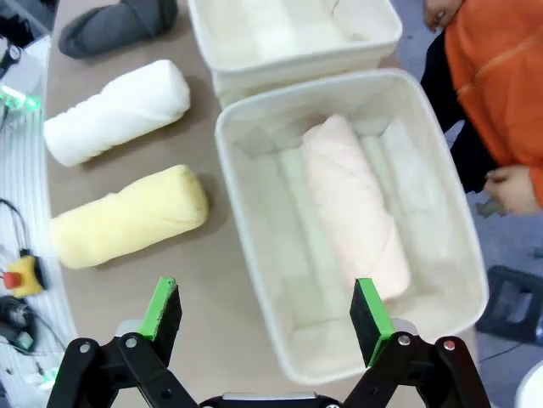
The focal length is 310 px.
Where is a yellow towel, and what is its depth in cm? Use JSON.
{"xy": [163, 206], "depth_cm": 33.1}
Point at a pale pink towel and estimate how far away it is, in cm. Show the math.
Position in the image: (361, 229)
Edge pixels: (323, 223), (383, 198)
Size in the image = √((383 − 323)² + (223 − 198)²) = 65 px
Actual size ≈ 7.4 cm
Distance from the camera = focal length × actual size / size in the image = 310 × 7.4 / 65 = 35.3 cm
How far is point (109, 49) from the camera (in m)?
0.402
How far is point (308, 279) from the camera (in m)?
0.381
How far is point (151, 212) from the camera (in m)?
0.330
